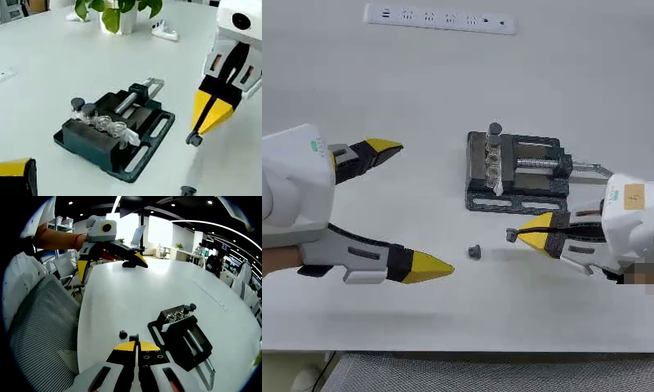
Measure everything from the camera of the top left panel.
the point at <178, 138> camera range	0.312 metres
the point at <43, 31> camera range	0.776 metres
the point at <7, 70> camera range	0.476 metres
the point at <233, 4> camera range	0.184 metres
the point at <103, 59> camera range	0.546 metres
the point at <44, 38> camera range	0.700 metres
